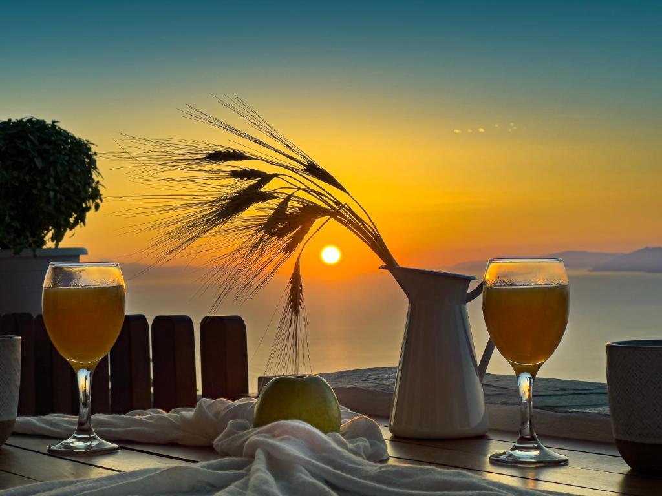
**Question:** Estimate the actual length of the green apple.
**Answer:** 76 millimetres

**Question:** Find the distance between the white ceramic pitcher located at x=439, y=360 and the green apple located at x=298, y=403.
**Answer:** 164 millimetres

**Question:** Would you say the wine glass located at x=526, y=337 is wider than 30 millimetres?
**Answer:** yep

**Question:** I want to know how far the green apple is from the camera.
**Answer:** 1140 millimetres

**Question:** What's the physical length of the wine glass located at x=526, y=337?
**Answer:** 188 millimetres

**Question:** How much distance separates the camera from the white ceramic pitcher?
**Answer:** 1224 millimetres

